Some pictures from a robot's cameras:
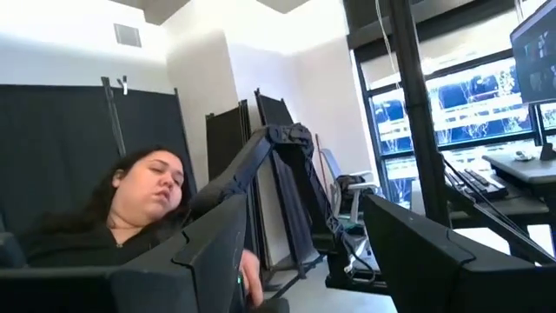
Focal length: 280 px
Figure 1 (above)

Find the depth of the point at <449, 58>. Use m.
Roughly 3.28 m.
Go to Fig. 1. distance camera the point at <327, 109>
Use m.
Roughly 3.58 m.
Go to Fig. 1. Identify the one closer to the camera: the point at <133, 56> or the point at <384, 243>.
The point at <384, 243>.
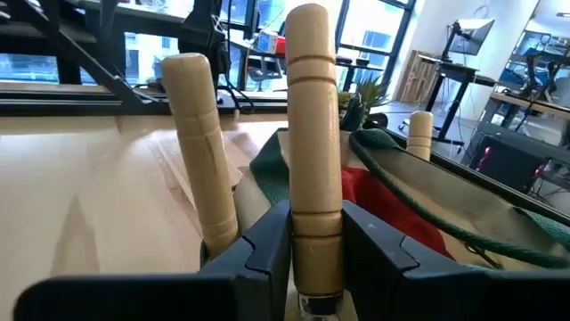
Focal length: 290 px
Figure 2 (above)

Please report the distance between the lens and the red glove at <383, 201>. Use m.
Roughly 0.19 m.
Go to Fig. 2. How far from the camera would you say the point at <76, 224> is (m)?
Roughly 0.26 m.
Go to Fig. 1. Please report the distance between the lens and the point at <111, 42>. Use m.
Roughly 2.69 m.
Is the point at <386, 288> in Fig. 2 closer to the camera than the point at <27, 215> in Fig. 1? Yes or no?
Yes.
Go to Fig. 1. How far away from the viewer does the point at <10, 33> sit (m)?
Roughly 2.06 m.
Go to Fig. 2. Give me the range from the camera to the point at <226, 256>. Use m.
Roughly 0.06 m.
